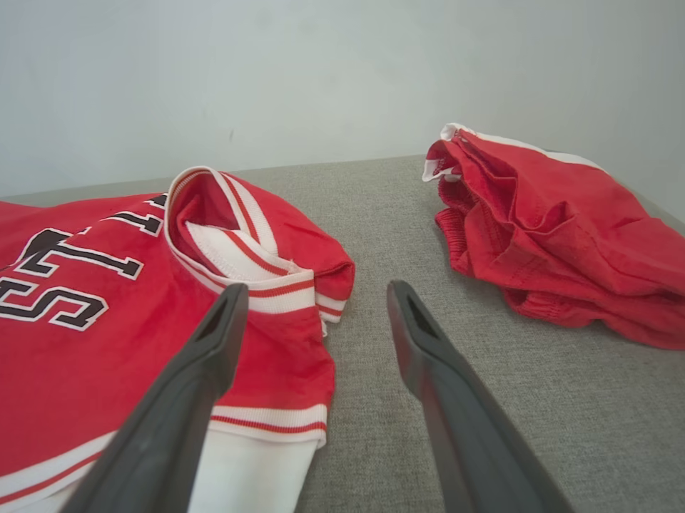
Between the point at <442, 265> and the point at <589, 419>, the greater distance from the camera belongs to the point at <442, 265>.
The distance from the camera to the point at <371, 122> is 530 mm.
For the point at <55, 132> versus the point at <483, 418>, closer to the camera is the point at <483, 418>.
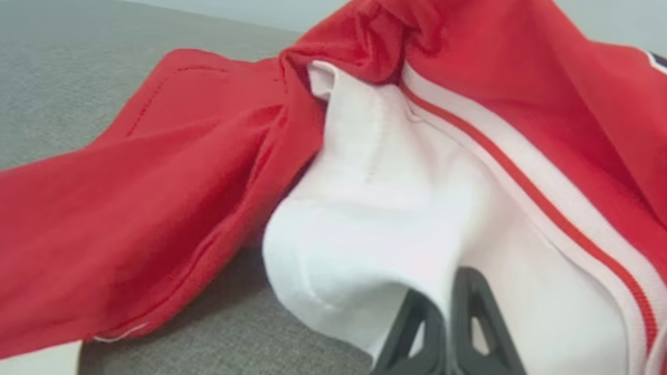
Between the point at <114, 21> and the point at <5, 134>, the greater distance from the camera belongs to the point at <114, 21>.
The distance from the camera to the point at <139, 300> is 166 mm.
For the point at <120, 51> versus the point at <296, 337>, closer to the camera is the point at <296, 337>.
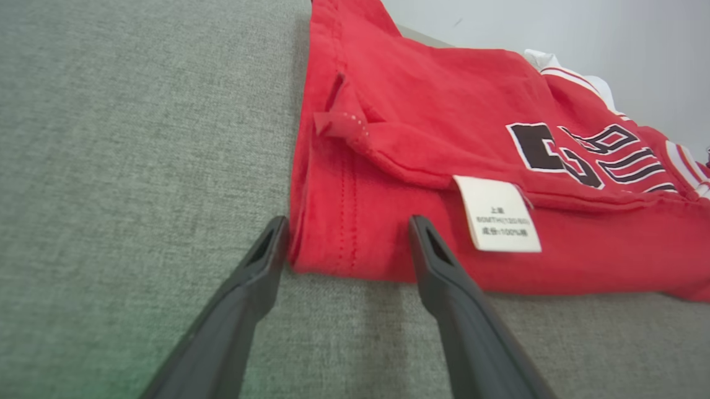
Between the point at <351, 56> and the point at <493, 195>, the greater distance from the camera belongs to the point at <351, 56>.
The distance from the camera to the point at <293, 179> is 117 mm.
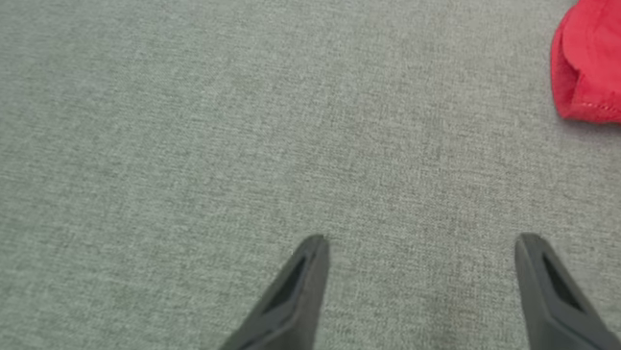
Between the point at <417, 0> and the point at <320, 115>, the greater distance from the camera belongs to the point at <417, 0>.
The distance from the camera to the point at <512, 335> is 138 mm.
